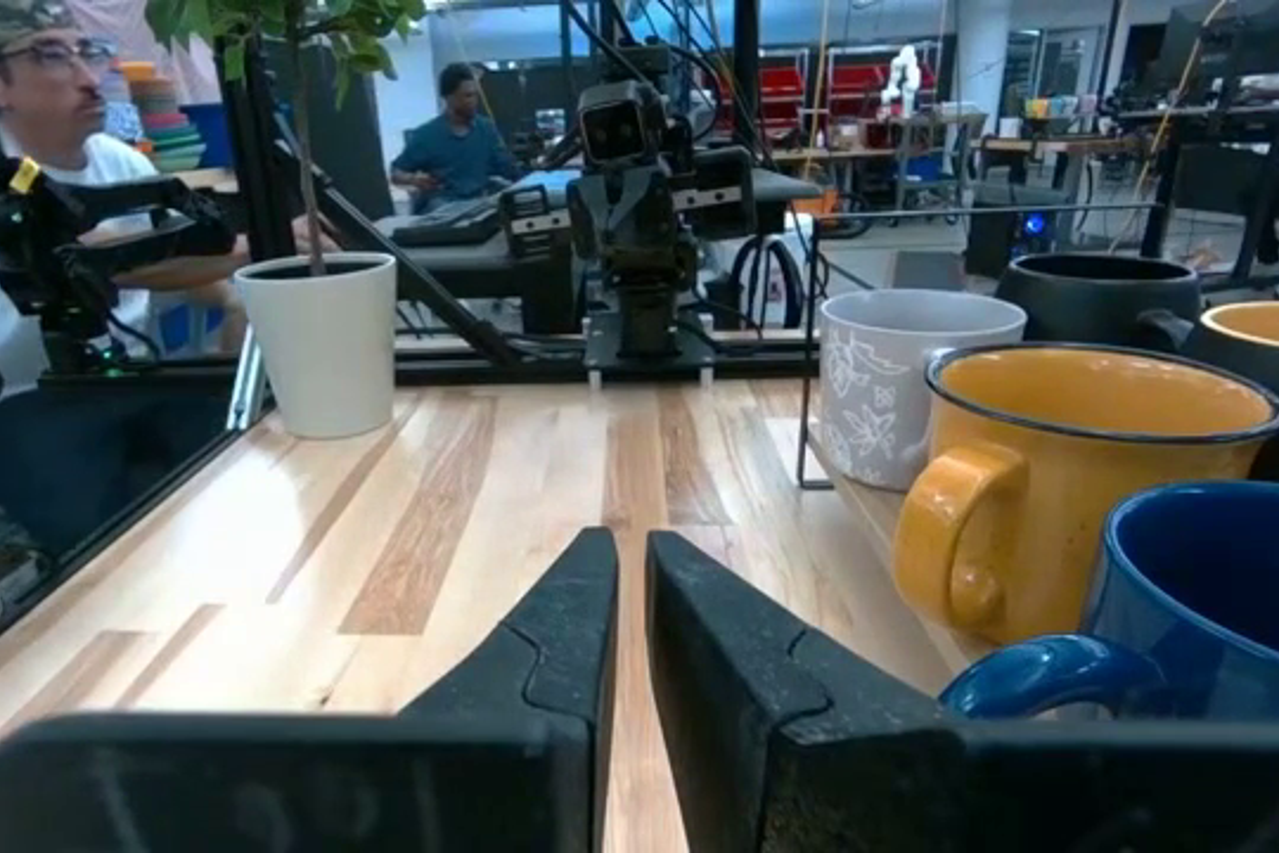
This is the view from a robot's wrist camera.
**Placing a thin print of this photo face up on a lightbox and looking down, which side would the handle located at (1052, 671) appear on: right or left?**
right

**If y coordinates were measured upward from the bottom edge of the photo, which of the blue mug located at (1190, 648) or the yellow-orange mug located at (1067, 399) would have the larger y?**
the yellow-orange mug

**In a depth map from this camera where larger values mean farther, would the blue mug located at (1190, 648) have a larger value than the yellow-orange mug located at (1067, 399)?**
no

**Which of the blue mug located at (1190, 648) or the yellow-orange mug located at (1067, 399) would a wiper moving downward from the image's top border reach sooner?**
the yellow-orange mug

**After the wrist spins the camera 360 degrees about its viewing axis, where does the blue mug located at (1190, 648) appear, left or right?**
right

